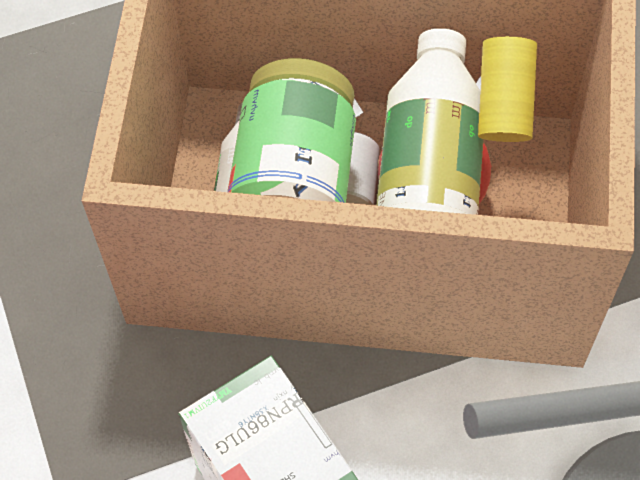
the bottle seen at (433,132) depth (m) ... 0.79
proximity winner pixel (293,42) vs the jar seen at (295,133) ... jar seen at (295,133)
the cylinder seen at (507,89) depth value (m) ... 0.79
